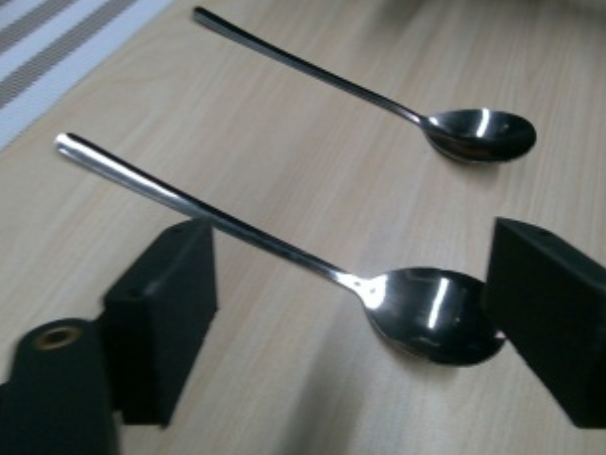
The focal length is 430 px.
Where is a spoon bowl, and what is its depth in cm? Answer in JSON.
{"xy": [420, 301], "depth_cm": 15.7}
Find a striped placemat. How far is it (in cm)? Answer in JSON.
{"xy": [2, 40], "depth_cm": 19.7}
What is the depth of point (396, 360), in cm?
15.5
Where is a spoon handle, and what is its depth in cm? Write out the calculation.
Pixel: (76, 148)
Endpoints: (56, 139), (351, 286)
Apparent size = √((351 - 56)² + (286 - 139)²) = 330 px
Physical size ≈ 13.3 cm
Depth = focal length · physical size / apparent size = 430 · 13.3 / 330 = 17.3 cm
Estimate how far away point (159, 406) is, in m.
0.07
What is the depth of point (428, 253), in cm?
18.0
